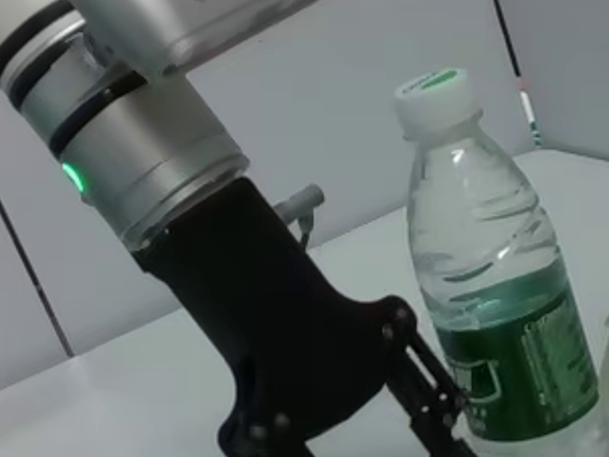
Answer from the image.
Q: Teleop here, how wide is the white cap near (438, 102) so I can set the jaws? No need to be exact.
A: That'd be about 3 centimeters.
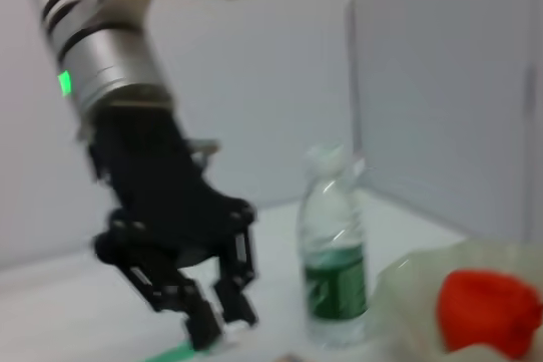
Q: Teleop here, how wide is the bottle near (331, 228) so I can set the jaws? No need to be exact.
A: That'd be about 6 centimeters.
